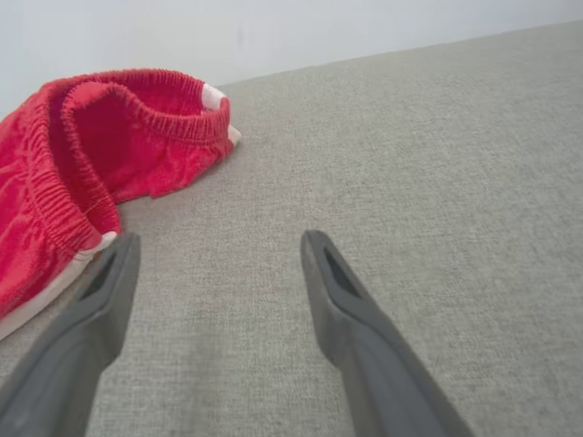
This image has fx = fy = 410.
**Question:** What is the distance between the camera and the point at (293,121)? Roughly is fine.
**Answer:** 27 cm

**Question:** How far is the point at (326,432) from the point at (76,27)? Roughly is fine.
**Answer:** 55 cm

**Question:** Checking: how far is the point at (212,244) from my camera right now? Roughly is fine.
**Answer:** 19 cm

**Question:** Which is nearer to the camera, would you say: the point at (76,27) or the point at (326,432)?
**Answer:** the point at (326,432)

